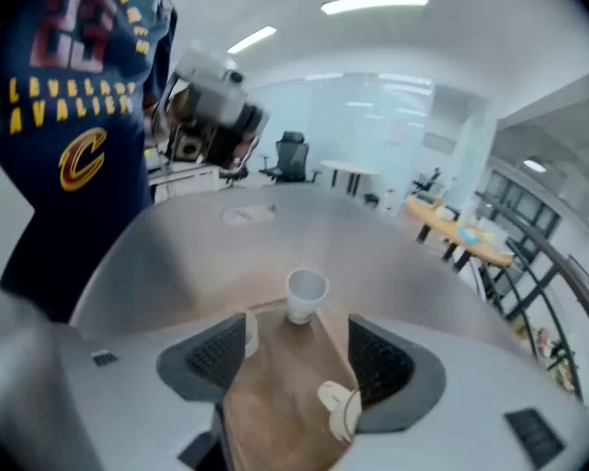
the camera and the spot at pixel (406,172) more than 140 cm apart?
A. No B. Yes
B.
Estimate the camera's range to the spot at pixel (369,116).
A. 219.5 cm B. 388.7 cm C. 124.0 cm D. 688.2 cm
A.
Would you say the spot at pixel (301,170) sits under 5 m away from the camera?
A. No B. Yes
B.
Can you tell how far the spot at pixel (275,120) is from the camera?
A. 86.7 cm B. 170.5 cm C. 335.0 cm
C.
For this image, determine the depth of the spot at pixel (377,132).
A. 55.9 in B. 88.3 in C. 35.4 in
B.
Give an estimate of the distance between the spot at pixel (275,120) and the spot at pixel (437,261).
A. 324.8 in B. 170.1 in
B.
